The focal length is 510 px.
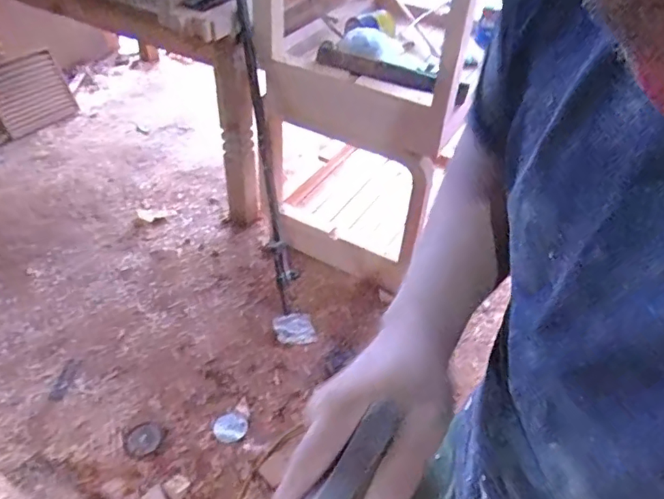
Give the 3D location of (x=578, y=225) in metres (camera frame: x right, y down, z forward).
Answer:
(0.120, -0.012, 0.250)

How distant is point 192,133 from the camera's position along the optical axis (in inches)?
103.68

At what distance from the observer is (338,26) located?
5.689 feet

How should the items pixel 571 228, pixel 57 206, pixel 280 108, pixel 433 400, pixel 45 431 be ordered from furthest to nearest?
pixel 57 206
pixel 280 108
pixel 45 431
pixel 433 400
pixel 571 228

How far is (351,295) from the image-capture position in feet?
5.736

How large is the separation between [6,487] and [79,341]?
1.252 m

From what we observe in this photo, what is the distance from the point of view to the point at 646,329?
212 mm

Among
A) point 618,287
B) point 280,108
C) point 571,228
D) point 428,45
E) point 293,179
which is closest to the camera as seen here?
point 618,287

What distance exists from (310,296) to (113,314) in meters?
0.646

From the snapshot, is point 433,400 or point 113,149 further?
point 113,149

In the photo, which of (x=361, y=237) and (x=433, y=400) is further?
(x=361, y=237)

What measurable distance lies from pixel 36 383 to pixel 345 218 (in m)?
1.124

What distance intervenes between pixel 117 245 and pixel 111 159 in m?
0.631

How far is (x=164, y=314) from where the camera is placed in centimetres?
167.1

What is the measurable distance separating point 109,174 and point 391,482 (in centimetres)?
224.3

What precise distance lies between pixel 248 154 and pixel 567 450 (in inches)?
66.52

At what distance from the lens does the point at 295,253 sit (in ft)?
5.977

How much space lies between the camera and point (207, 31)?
1447 millimetres

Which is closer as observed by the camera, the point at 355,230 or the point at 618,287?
the point at 618,287

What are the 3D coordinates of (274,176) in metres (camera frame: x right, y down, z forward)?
(-0.193, -0.244, 1.716)

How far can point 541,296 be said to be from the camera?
0.939ft

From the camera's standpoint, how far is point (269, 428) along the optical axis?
137.8 cm

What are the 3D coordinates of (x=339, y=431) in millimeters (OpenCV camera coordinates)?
(4, 107, 301)
